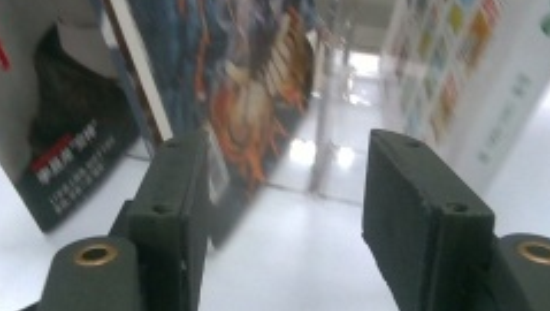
Question: How much more depth does the spot at pixel (390, 95) have than the spot at pixel (102, 93)? Roughly is fine. Tell me briefly.
Answer: Just about 53 millimetres.

Question: What's the 3D distance the spot at pixel (445, 231) to the spot at pixel (291, 49)? Roughly is fine. Answer in a sentence.
Answer: It comes to 263 millimetres.

Question: The spot at pixel (472, 137) vs the spot at pixel (298, 213), which is nearer the lens? Tell me briefly.
Answer: the spot at pixel (472, 137)

